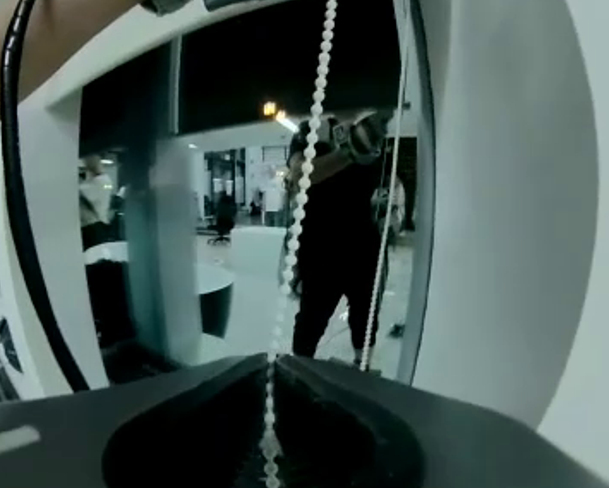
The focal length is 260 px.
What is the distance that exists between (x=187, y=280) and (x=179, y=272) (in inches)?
2.28

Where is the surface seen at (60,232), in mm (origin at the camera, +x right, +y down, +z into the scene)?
(-553, -21, 445)

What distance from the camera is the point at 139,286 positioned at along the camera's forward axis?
2.580ft

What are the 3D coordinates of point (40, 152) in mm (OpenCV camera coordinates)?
(-569, -198, 378)

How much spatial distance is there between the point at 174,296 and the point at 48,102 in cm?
68.7

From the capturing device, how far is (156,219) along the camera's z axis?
2.444 ft

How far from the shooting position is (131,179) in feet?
2.378

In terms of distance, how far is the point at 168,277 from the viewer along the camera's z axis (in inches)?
31.66

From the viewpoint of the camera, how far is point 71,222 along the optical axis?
18.28 inches

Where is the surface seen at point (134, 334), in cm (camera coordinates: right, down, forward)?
(-62.4, 34.4, 82.1)

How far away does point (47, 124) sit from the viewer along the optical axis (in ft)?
1.244

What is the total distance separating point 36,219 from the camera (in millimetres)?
392

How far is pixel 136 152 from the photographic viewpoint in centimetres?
70.7

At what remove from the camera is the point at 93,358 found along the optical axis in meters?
0.524

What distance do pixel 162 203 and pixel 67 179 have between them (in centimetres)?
32.0
